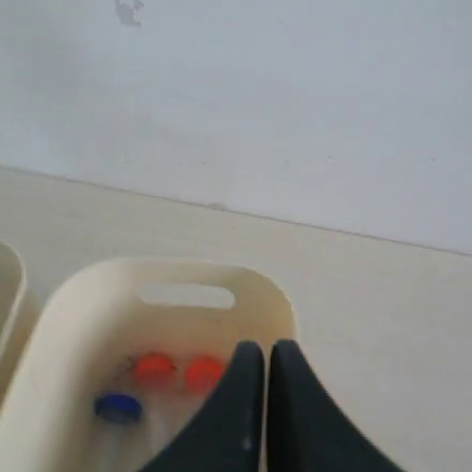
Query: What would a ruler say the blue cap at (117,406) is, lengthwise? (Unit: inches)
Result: Looks like 1.5 in.
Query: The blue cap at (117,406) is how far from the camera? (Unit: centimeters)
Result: It's roughly 45.0 cm from the lens.
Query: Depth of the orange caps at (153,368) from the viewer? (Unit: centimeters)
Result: 48.1 cm.
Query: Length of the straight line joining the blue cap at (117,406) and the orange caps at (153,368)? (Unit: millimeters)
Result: ~45 mm
